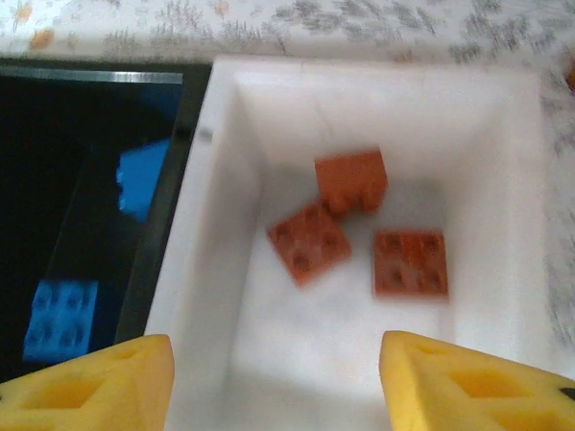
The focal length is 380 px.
- Which direction should the orange lego at (309, 240) be nudged, right or left, to bring it sideways toward the blue lego at (57, 338) in the picture?
- left
- To line the orange lego at (309, 240) up vertically with the blue lego at (57, 338) in the picture, must the orange lego at (309, 240) slide to the left?
- yes
